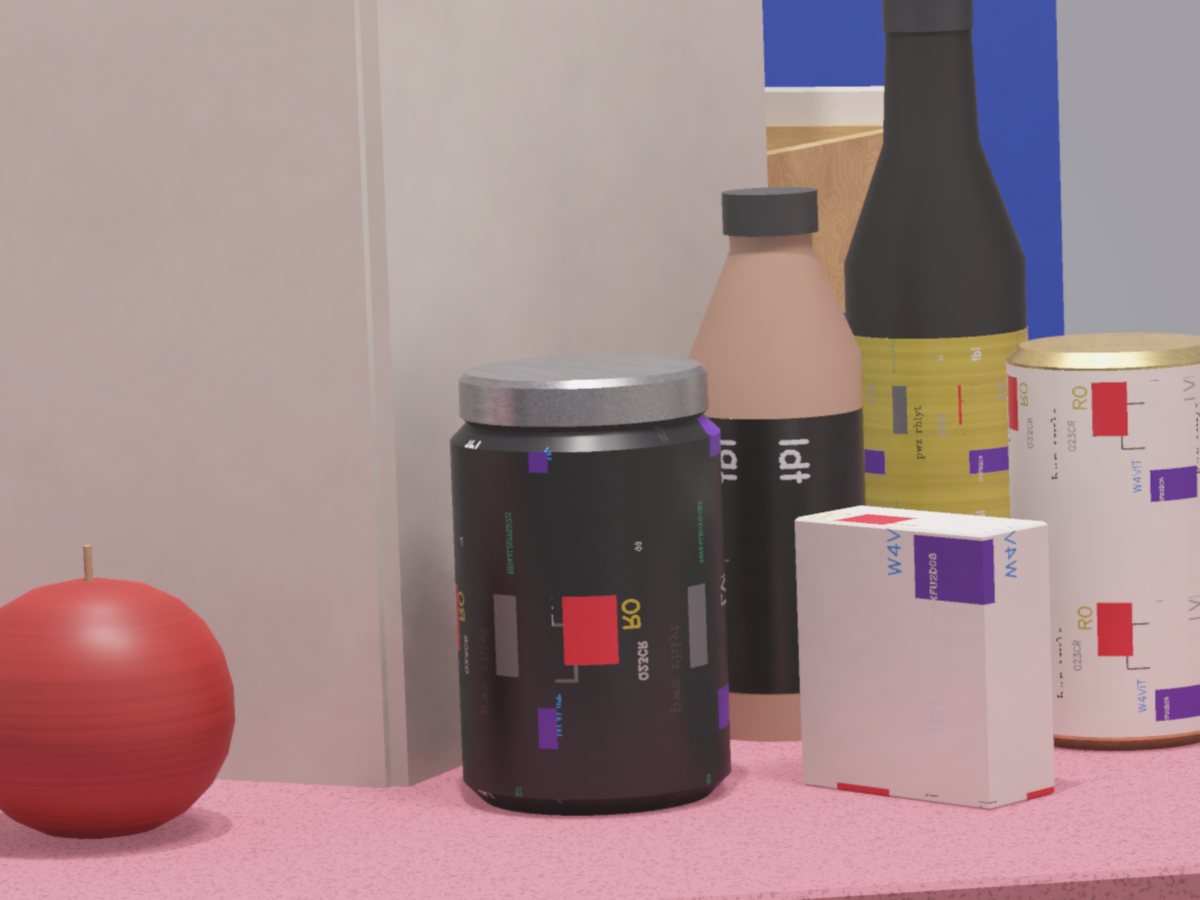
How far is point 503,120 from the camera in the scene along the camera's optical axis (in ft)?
5.48

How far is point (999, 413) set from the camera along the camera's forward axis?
5.764 ft

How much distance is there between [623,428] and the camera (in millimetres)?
1551

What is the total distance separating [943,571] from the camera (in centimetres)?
155.2

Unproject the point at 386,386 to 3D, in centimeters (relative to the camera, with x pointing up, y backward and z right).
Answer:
(1.9, -160.6, -6.4)

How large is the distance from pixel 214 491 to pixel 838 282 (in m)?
0.40

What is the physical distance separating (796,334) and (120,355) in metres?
0.21

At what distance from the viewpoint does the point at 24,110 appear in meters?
1.64

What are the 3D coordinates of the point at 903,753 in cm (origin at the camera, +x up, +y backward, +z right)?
(-8.9, -157.0, 8.9)

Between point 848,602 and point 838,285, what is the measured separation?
0.40 metres

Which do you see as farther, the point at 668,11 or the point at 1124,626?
the point at 668,11

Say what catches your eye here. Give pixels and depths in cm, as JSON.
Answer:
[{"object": "box", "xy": [925, 656], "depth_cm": 156.0}, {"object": "can", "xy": [1114, 529], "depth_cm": 162.5}]

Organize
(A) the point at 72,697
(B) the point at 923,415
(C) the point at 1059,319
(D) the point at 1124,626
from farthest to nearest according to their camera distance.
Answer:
(C) the point at 1059,319 → (B) the point at 923,415 → (D) the point at 1124,626 → (A) the point at 72,697

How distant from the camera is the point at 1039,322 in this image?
3.81m

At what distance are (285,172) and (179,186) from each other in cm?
3.7

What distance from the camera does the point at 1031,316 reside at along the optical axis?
381.1 centimetres

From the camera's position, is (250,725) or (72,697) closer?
(72,697)

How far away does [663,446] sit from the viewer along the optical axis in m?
1.55
